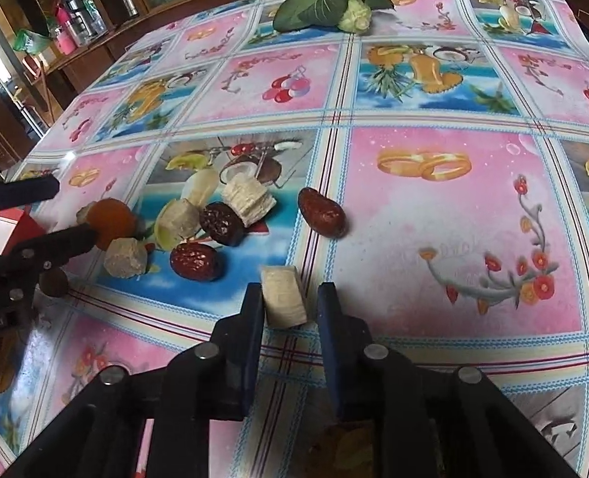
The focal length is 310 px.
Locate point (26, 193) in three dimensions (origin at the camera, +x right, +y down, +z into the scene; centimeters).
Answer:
(-17.8, -2.6, 14.8)

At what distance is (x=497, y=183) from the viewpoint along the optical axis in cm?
14.1

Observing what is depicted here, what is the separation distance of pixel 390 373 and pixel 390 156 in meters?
0.13

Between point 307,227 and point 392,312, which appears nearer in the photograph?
point 392,312

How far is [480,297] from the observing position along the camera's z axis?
0.12 metres

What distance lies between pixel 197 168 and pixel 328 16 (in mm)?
231

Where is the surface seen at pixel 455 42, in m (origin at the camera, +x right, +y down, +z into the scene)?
(0.163, -0.192, 0.234)

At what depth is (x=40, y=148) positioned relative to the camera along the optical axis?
32.5cm

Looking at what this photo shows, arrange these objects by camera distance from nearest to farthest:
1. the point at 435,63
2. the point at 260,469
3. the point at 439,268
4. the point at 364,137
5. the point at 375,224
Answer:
the point at 260,469 → the point at 439,268 → the point at 375,224 → the point at 364,137 → the point at 435,63

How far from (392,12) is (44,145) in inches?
20.07

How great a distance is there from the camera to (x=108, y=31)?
1.09m

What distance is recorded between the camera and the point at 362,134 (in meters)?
0.18

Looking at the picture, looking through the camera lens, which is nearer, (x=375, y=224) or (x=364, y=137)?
(x=375, y=224)

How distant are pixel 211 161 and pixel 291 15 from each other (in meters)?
0.24

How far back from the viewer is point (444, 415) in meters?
0.07

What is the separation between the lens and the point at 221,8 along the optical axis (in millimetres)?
403

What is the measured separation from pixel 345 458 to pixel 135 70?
1.734ft

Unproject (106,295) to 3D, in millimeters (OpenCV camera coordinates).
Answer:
(-114, 36, 163)

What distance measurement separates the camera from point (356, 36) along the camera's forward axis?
27.6 cm

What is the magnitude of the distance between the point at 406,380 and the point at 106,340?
15.5cm

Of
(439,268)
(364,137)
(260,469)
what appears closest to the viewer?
(260,469)

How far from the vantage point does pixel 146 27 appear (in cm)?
107.6

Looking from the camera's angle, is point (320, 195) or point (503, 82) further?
point (503, 82)
